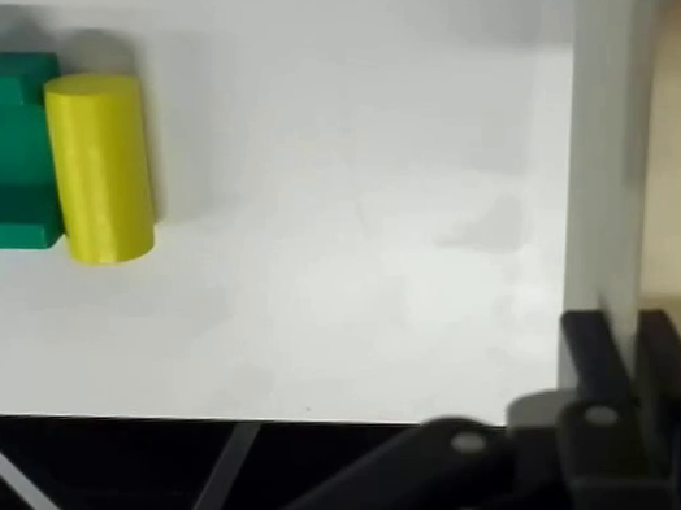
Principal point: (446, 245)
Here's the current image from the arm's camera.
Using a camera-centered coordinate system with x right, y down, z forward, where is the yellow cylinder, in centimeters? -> (-11.3, -2.6, 31.0)
